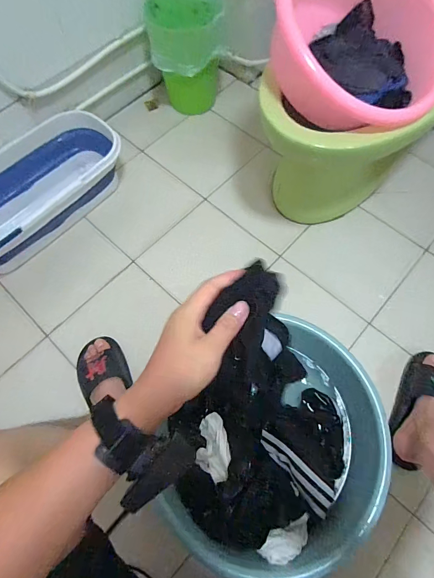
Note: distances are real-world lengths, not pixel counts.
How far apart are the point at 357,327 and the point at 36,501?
0.81m

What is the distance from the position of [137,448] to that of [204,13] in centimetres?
116.2

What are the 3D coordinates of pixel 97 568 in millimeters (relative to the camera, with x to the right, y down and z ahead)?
(-146, 341, 411)

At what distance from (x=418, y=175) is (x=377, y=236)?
292 mm

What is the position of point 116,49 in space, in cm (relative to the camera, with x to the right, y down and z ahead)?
(-31.0, -74.4, 102.8)

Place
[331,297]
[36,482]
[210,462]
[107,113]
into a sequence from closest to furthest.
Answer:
[36,482] → [210,462] → [331,297] → [107,113]

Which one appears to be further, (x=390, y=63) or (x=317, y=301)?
(x=317, y=301)

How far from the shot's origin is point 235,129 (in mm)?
1212

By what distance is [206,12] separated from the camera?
967mm

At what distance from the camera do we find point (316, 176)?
884 mm

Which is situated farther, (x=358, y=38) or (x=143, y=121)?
(x=143, y=121)

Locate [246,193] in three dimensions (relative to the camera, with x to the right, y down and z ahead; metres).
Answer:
(0.094, -0.298, 1.037)

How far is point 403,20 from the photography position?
2.285 feet

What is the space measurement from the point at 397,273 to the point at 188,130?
2.760 ft

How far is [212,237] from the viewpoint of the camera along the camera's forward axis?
0.97 metres

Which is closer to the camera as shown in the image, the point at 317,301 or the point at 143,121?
the point at 317,301

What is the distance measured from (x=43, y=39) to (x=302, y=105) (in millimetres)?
744

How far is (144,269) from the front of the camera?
3.141 feet

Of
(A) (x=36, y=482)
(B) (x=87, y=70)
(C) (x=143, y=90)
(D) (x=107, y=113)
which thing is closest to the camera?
(A) (x=36, y=482)

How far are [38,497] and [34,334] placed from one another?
899mm

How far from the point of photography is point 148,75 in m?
1.26

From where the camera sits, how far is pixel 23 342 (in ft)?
3.40

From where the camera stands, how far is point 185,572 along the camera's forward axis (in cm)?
69.0
